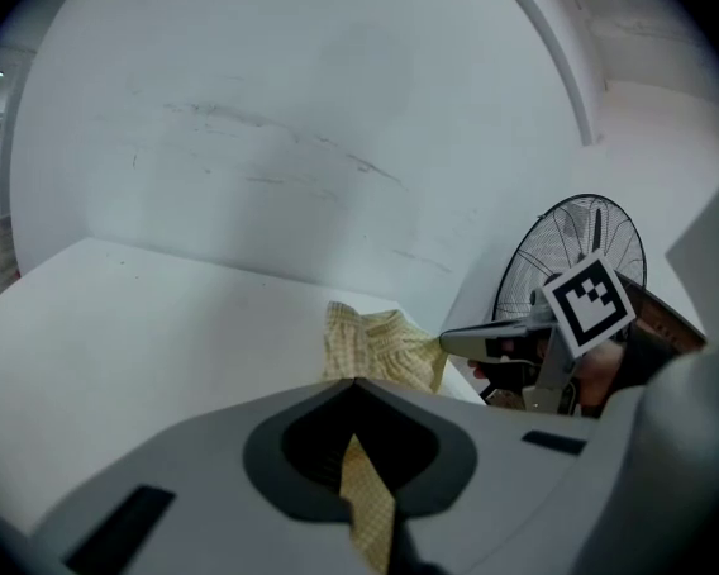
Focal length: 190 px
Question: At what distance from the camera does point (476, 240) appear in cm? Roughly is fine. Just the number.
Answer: 57

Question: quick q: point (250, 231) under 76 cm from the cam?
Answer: Yes

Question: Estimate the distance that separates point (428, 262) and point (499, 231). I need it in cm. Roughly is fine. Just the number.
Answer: 34

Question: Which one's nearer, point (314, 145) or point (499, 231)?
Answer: point (314, 145)

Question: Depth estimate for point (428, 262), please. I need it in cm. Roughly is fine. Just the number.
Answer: 54

